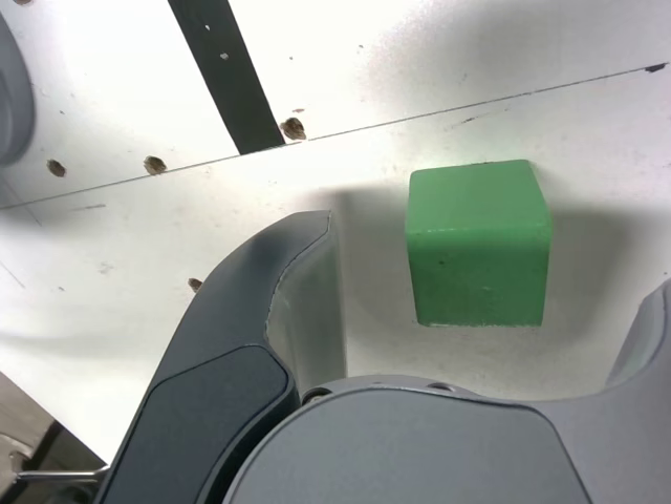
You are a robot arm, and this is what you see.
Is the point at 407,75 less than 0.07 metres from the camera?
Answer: nope
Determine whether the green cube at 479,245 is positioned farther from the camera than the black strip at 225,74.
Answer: nope
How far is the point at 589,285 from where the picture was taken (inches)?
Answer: approximately 6.4 inches
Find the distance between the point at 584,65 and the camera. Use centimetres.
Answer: approximately 11.9 centimetres
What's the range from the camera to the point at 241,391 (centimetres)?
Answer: approximately 6.7 centimetres
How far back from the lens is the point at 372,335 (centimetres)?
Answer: approximately 20.7 centimetres
